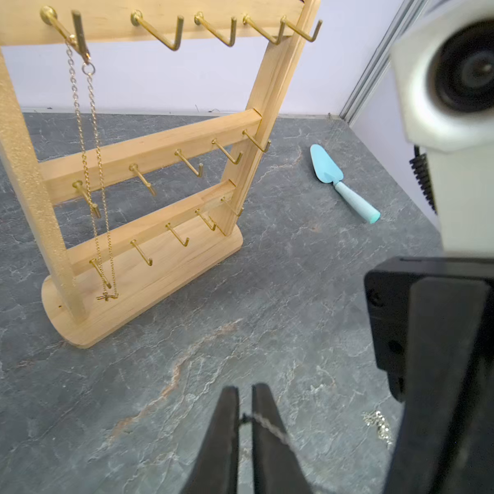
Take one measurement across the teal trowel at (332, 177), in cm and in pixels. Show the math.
Physical size ≈ 18.7 cm
Edges: (310, 151), (373, 223)
Apparent size = √((373 - 310)² + (223 - 151)²) = 96 px
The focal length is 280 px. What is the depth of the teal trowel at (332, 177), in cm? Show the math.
Distance from the camera = focal length × physical size / apparent size = 280 × 18.7 / 96 = 54.5 cm
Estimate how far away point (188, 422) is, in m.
0.278
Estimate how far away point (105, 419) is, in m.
0.260
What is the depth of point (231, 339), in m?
0.338
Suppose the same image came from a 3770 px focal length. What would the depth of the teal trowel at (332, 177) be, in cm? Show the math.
Distance from the camera = focal length × physical size / apparent size = 3770 × 18.7 / 96 = 734.4 cm
